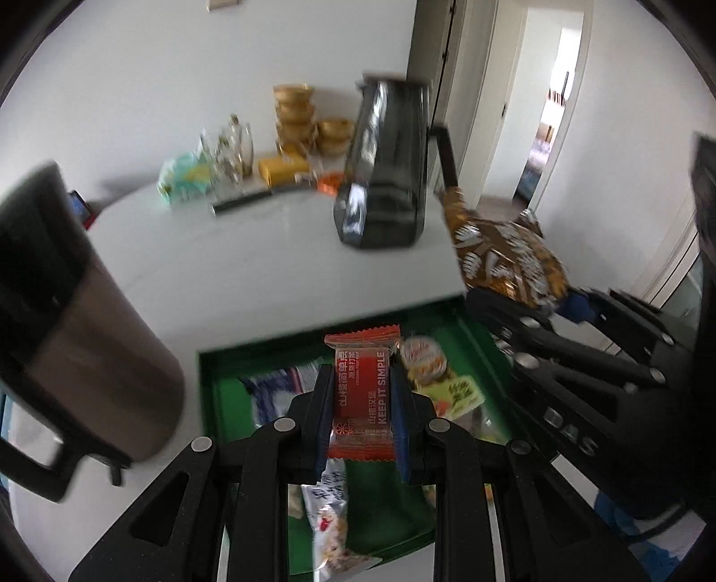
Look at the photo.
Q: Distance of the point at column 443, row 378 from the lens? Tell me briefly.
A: The point at column 443, row 378 sits about 9.6 inches away.
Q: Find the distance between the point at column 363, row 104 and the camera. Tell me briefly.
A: The camera is 11.2 inches from the point at column 363, row 104.
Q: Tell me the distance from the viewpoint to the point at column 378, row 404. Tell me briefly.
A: The depth is 4.1 inches.
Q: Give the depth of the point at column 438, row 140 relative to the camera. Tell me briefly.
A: The camera is 12.8 inches from the point at column 438, row 140.
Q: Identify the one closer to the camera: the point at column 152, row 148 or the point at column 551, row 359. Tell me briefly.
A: The point at column 551, row 359, I think.
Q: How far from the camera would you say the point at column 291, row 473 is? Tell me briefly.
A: It's 2.5 inches away.
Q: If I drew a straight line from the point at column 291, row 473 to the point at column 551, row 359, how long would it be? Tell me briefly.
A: About 3.6 inches.
